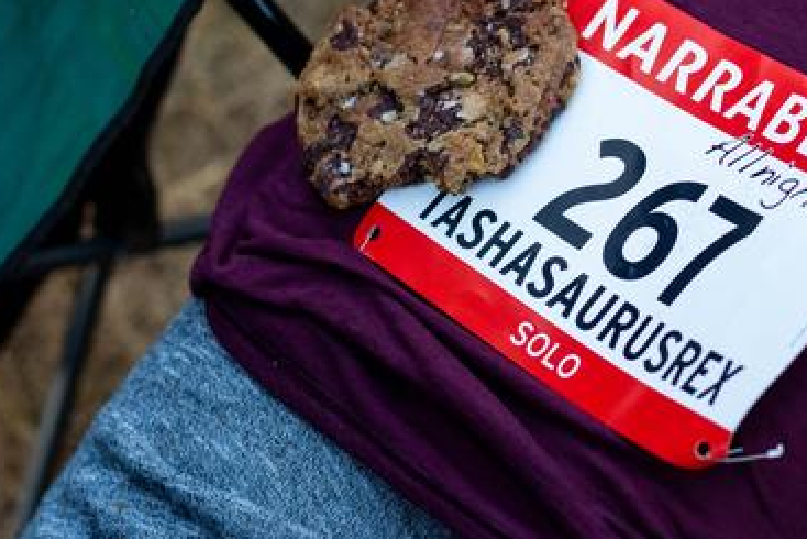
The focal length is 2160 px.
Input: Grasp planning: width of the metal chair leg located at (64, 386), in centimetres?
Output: Approx. 1.6 centimetres
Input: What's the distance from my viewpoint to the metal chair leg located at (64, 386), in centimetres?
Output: Approx. 141.4 centimetres
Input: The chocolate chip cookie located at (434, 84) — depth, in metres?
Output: Approx. 1.000 metres
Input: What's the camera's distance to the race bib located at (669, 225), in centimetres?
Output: Approx. 94.9 centimetres
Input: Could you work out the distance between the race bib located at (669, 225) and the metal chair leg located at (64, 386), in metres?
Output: Approx. 0.605 metres
